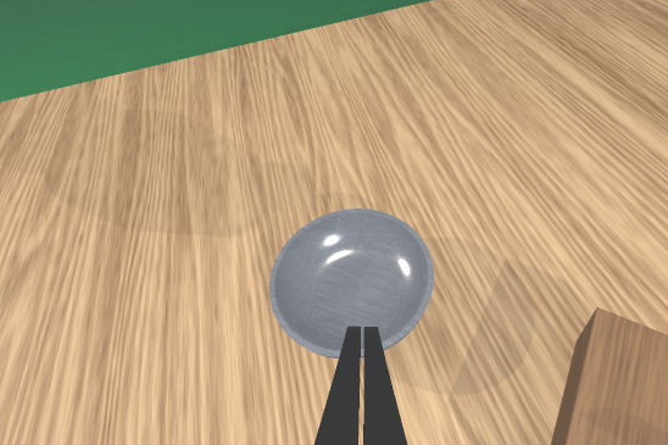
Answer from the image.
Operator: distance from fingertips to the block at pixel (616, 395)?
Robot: 103 mm in a straight line.
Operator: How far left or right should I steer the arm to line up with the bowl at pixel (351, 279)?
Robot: My estimate is 7 mm to the left.
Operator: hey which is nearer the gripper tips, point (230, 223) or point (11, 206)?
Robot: Closer one's point (230, 223).
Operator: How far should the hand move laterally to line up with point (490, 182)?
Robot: Roughly 88 mm to the right.
